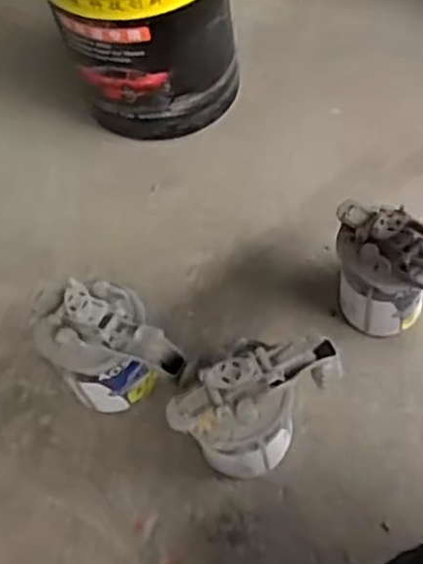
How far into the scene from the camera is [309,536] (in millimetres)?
833

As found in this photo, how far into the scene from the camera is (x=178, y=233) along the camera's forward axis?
1.032m

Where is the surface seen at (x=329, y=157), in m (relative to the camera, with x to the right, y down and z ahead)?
(0.180, -0.189, 1.079)

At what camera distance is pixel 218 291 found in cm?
99.1

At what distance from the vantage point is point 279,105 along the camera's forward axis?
1.123 m

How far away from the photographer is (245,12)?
4.020 ft

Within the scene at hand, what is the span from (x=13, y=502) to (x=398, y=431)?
1.465 feet

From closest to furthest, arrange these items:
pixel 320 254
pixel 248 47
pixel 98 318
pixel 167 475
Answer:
1. pixel 98 318
2. pixel 167 475
3. pixel 320 254
4. pixel 248 47

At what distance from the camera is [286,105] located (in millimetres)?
1121

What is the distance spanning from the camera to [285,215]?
3.396 ft

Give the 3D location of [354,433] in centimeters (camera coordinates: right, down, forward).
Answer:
(17.3, 17.8, 87.9)

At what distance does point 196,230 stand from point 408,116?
38.1 centimetres

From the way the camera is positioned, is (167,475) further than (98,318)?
Yes

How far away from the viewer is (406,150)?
1072mm

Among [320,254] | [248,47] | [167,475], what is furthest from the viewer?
[248,47]

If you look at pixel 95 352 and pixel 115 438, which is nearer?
pixel 95 352

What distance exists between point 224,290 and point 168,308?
7.7 centimetres

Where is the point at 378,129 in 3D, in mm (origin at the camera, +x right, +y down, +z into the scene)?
(261, -237, 1091)

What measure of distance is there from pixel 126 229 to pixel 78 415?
26.2 centimetres

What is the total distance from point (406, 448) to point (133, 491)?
319mm

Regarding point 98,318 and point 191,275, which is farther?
point 191,275

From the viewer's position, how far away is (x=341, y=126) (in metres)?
1.096

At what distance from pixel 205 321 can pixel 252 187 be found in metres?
0.222
